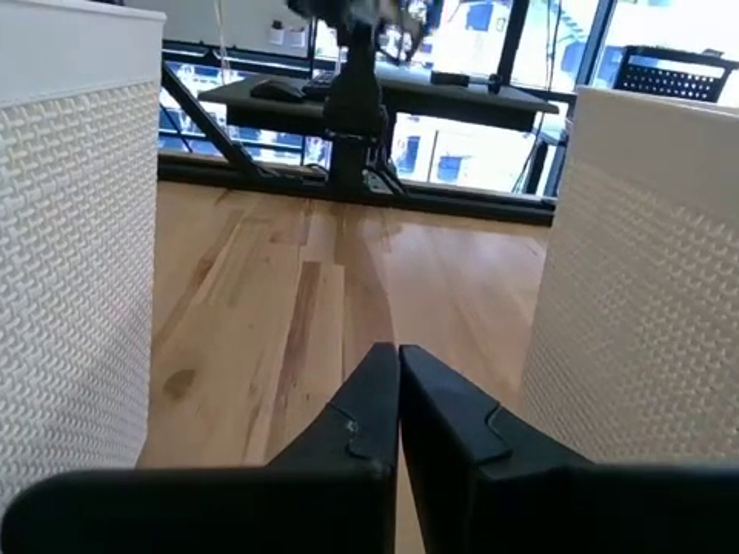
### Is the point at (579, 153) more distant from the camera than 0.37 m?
no

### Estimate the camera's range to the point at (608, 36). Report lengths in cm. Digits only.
345.6

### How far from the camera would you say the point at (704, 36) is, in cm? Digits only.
345.6

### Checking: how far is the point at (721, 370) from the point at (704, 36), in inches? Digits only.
171.1

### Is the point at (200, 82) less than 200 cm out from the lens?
no

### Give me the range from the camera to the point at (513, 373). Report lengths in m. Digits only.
0.402

